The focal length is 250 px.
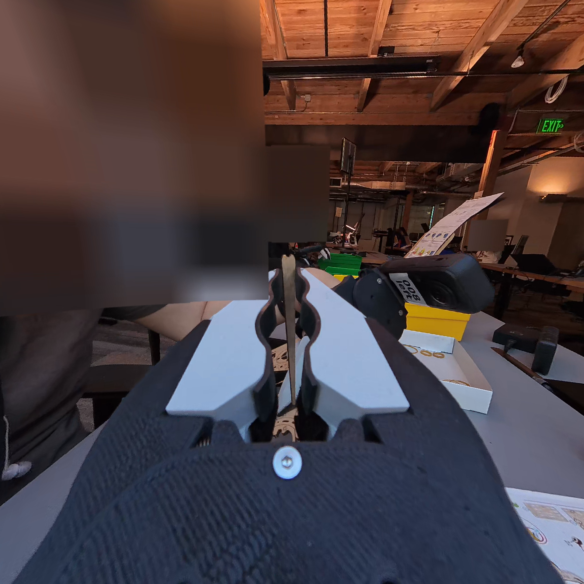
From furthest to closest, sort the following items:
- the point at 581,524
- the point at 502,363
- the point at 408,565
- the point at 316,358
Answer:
1. the point at 502,363
2. the point at 581,524
3. the point at 316,358
4. the point at 408,565

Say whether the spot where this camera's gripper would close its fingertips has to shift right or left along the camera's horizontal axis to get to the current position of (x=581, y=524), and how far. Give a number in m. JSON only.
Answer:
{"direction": "right", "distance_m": 0.227}

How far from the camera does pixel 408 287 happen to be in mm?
229

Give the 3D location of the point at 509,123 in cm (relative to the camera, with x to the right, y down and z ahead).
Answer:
(366.1, -285.0, 413.4)

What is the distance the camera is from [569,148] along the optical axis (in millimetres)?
4394

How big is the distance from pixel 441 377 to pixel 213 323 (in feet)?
1.394

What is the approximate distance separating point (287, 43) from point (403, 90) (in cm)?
216.2

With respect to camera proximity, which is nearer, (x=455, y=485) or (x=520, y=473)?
(x=455, y=485)

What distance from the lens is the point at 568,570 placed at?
0.160 meters

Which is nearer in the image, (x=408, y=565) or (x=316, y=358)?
(x=408, y=565)

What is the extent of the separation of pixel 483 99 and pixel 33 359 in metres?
6.203

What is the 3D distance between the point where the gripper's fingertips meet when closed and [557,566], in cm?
26.3

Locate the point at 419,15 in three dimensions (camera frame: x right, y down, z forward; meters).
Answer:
(1.466, -3.178, 2.821)

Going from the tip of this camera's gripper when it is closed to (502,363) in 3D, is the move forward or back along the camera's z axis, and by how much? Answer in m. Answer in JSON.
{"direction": "forward", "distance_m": 0.304}

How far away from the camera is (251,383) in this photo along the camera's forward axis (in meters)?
0.071

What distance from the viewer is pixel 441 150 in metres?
4.429

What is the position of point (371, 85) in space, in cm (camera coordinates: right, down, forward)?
(134.0, -350.2, 414.5)

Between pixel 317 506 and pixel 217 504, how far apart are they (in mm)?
18

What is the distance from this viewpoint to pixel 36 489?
199 mm

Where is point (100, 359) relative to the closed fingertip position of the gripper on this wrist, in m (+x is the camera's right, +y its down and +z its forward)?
(-1.336, 0.482, 1.558)

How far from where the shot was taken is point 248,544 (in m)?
0.040

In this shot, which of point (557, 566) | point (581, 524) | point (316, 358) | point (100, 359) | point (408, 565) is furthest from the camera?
point (100, 359)

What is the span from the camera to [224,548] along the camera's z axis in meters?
0.040

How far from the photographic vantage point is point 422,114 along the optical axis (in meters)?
4.363

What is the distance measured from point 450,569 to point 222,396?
0.054 metres

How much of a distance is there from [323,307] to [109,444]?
0.250 feet

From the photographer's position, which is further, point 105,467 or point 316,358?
point 316,358
